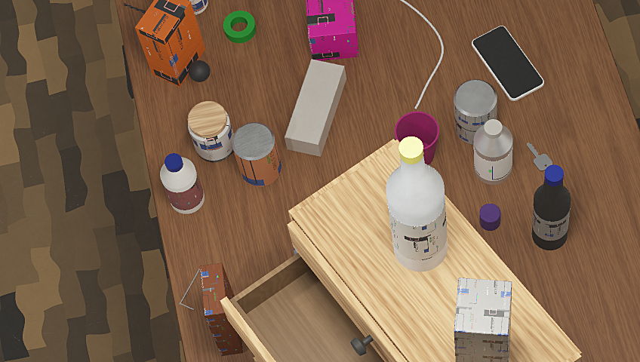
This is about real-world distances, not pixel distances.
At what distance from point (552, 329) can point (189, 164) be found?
31.69 inches

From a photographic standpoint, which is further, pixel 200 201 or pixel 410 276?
pixel 200 201

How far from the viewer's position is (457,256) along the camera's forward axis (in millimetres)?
2255

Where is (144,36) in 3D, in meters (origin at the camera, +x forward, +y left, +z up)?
(2.832, 0.308, 0.253)

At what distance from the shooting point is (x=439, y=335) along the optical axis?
7.236 feet

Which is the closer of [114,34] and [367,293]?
[367,293]

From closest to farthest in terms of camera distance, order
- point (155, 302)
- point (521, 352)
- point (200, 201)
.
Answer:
point (521, 352) < point (200, 201) < point (155, 302)

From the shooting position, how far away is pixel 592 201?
9.078 ft

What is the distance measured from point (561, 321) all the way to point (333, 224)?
0.564m

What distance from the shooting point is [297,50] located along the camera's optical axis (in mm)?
2959

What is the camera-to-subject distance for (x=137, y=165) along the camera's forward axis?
3.908 m

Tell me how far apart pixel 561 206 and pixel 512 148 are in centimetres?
17.1

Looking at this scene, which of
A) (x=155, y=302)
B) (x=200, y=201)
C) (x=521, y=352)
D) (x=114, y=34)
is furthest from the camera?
(x=114, y=34)

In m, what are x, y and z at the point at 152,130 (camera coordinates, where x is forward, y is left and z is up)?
(2.913, 0.303, 0.090)

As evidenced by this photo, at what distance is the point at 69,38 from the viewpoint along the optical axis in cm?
409.0

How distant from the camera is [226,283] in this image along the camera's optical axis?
2.595 meters

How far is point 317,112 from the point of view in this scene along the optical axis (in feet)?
9.321

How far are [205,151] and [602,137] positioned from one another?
0.694 metres

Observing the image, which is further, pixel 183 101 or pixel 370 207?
pixel 183 101

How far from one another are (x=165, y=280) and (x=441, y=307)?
1.629 meters

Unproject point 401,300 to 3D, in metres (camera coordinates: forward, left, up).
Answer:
(2.234, -0.112, -0.165)

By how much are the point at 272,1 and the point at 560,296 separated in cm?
78.8

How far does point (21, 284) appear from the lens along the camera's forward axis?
3.794m
